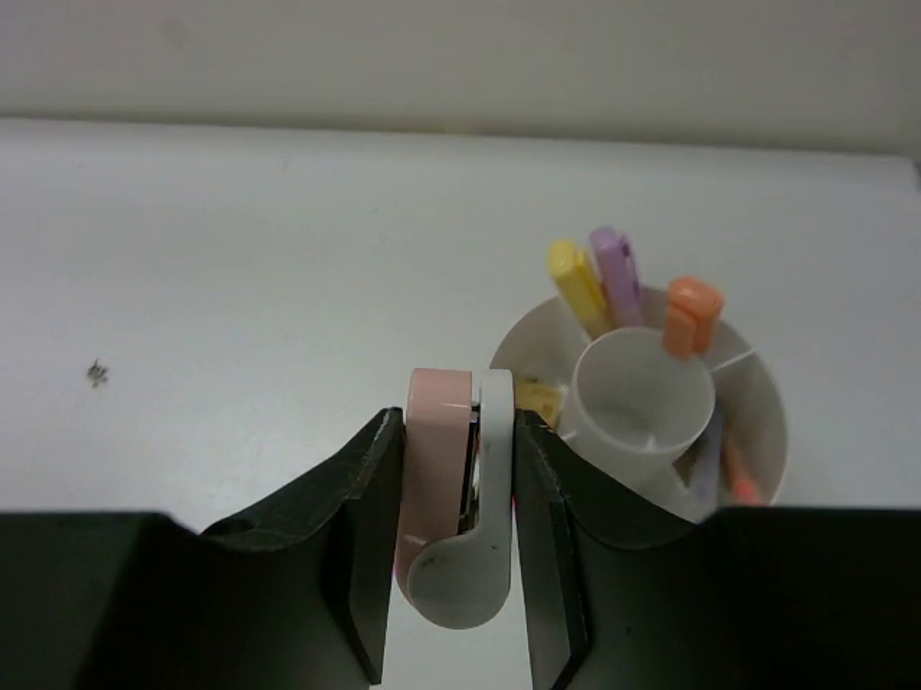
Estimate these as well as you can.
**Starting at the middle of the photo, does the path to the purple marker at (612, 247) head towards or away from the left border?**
away from

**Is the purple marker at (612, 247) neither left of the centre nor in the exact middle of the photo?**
yes

